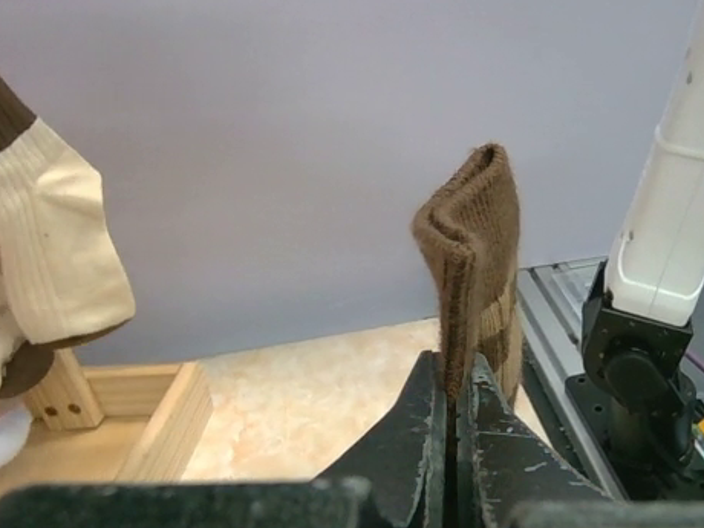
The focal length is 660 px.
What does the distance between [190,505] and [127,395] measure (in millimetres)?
627

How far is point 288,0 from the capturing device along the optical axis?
63.5cm

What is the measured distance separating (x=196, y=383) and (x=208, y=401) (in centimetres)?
3.3

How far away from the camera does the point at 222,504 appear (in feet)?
0.115

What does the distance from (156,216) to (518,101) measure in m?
0.394

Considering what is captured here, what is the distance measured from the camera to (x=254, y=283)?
0.758 meters

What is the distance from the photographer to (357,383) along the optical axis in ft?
2.082

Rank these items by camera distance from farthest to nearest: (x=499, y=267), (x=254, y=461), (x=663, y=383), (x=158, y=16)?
(x=158, y=16) > (x=254, y=461) > (x=663, y=383) > (x=499, y=267)

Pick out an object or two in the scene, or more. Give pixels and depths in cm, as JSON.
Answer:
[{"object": "brown sock", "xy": [475, 262], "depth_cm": 12.3}]

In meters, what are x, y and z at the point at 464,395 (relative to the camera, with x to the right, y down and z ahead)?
(0.020, 0.023, 0.112)

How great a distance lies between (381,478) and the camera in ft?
0.260

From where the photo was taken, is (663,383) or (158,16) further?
(158,16)

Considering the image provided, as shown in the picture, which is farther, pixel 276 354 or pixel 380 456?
pixel 276 354

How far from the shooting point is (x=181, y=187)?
70.9 centimetres

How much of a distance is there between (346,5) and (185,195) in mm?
250

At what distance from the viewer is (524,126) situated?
2.281 feet

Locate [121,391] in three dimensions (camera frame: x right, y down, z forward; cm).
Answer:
(-20.2, 11.4, 62.3)

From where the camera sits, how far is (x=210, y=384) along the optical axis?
2.193 ft
